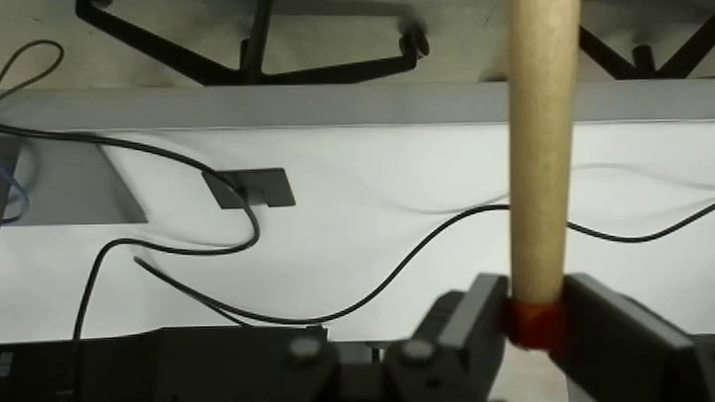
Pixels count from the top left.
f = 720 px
Q1. Is the spot at (411, 279) nearer the camera than the spot at (455, 158) is?
A1. No

Q2. Please report how much more distance separates the camera from the spot at (83, 258) than from the spot at (39, 362). Use centimeters.
A2. It's 19.2 cm farther away.

Q3. Give me the range from the camera to the spot at (248, 73). Use centimeters.
A3. I'd say 153.5 cm.

